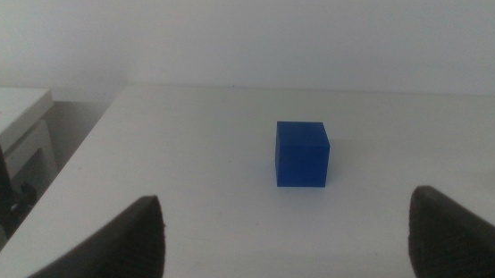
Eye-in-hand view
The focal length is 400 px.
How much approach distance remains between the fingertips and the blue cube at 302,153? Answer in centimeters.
25.1 centimeters from the fingertips.
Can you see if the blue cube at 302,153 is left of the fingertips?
no
